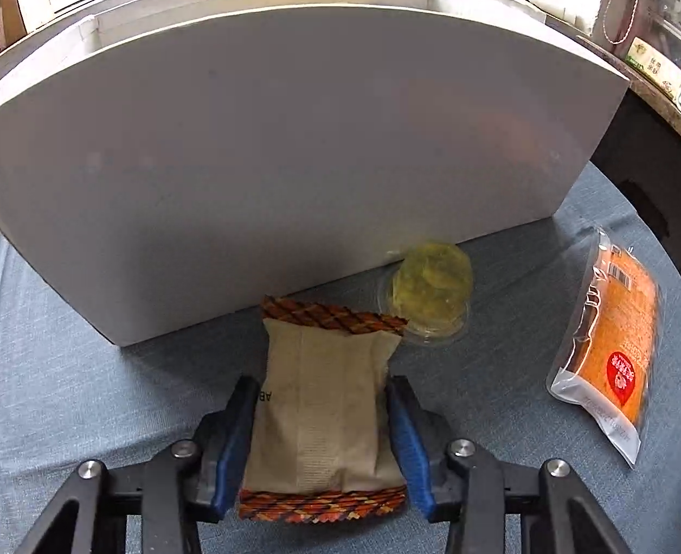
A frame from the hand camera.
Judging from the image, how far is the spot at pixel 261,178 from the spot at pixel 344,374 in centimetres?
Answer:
About 7.0 cm
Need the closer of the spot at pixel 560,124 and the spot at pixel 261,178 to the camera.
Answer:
The spot at pixel 261,178
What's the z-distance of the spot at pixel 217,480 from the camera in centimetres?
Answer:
About 6.5 cm
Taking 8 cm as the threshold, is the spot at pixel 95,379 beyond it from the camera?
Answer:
Yes
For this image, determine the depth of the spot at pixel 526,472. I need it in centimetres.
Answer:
About 6.8 cm
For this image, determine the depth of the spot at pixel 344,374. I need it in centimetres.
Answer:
About 11.3 cm
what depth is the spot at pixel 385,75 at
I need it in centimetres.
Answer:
About 7.8 cm
